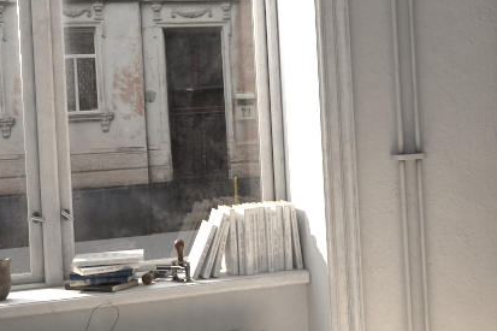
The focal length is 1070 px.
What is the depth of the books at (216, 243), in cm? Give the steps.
Edge pixels: (224, 207), (206, 278)
Actual size: about 27.4 cm
Apparent size = sqrt((224 - 206)^2 + (278 - 207)^2) = 73 px
Distance from the camera = focal length * actual size / apparent size = 1070 * 27.4 / 73 = 401.6 cm
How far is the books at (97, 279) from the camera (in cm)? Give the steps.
Edge pixels: (68, 281), (133, 275)
Actual size: about 23.3 cm
Apparent size = sqrt((133 - 68)^2 + (281 - 275)^2) = 65 px
Distance from the camera = focal length * actual size / apparent size = 1070 * 23.3 / 65 = 383.6 cm
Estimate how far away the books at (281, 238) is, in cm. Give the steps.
Edge pixels: (276, 201), (286, 269)
Actual size: about 26.3 cm
Apparent size = sqrt((286 - 276)^2 + (269 - 201)^2) = 69 px
Distance from the camera = focal length * actual size / apparent size = 1070 * 26.3 / 69 = 407.8 cm
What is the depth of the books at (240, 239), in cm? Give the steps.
Edge pixels: (240, 213), (243, 274)
Actual size: about 23.0 cm
Apparent size = sqrt((243 - 240)^2 + (274 - 213)^2) = 61 px
Distance from the camera = focal length * actual size / apparent size = 1070 * 23.0 / 61 = 403.4 cm
